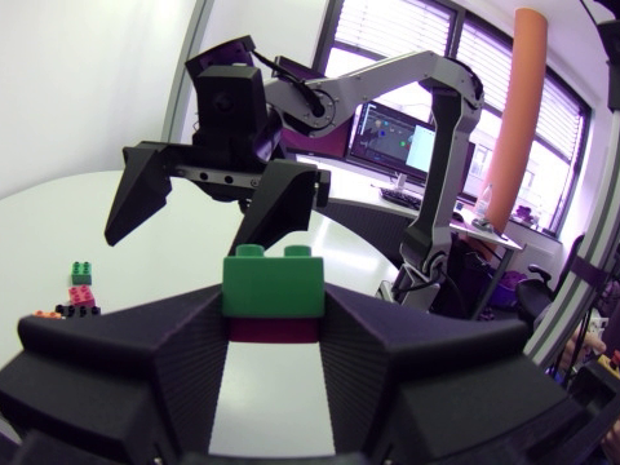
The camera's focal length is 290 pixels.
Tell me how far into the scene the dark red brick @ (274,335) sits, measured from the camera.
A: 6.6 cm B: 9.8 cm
B
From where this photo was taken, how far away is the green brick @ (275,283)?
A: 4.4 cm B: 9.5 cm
B
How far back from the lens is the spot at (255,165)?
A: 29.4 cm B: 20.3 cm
B
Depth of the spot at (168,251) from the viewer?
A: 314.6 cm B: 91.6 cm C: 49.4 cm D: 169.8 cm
C
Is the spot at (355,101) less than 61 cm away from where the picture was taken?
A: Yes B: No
A
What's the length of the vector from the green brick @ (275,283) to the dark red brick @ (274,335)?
1.9 cm
